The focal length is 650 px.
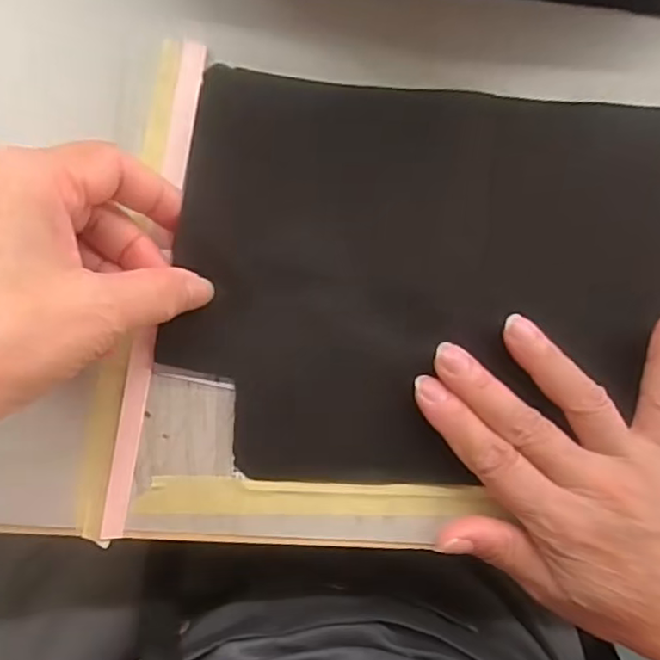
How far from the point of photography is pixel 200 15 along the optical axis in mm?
302

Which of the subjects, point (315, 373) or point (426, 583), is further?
point (426, 583)

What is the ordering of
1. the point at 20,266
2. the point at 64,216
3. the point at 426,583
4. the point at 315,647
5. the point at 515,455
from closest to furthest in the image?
the point at 20,266, the point at 64,216, the point at 515,455, the point at 315,647, the point at 426,583

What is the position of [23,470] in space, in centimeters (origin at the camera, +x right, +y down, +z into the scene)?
(-13.8, 6.6, 28.2)

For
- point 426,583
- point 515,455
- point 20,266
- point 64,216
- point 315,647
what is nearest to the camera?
point 20,266

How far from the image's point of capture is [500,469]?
27.8 cm

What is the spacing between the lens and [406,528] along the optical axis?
294 millimetres

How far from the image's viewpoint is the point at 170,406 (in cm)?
29.3

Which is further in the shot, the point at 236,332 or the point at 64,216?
the point at 236,332

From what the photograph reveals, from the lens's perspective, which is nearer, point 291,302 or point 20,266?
point 20,266

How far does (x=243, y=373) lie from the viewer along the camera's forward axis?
0.295 m

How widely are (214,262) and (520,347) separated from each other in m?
0.141

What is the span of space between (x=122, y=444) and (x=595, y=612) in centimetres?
22.5

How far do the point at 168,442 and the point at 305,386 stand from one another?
6.8cm

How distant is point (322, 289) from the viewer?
29.8 centimetres

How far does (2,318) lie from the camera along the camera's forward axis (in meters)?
0.197

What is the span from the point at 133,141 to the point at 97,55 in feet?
0.119

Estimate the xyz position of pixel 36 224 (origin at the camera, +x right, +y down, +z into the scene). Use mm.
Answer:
(-94, -31, 217)

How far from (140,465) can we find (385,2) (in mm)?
227

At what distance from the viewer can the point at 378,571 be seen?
0.405m

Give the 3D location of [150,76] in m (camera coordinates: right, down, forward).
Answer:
(-0.076, -0.102, 0.300)

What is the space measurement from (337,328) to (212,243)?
0.216 feet

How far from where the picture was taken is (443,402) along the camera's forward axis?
290 millimetres
